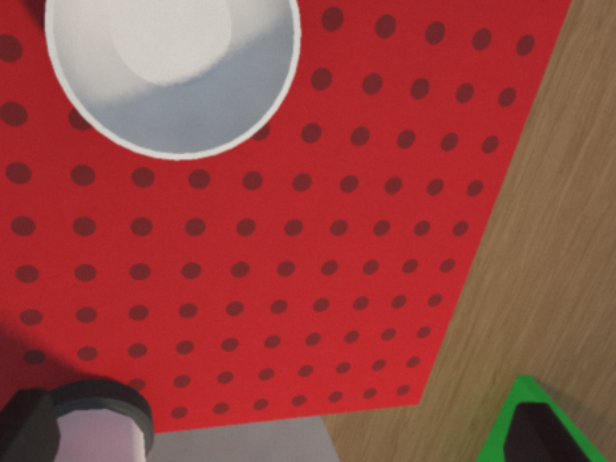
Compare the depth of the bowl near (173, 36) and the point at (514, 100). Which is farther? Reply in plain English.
The farther one is the point at (514, 100).
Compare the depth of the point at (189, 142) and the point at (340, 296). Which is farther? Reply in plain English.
The farther one is the point at (340, 296).
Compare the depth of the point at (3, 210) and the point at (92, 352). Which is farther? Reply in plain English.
The farther one is the point at (92, 352).
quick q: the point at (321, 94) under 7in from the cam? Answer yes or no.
No.
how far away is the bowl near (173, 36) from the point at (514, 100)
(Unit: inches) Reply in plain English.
approx 8.7in
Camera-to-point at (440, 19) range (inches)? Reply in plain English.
The point at (440, 19) sits about 12.7in away.
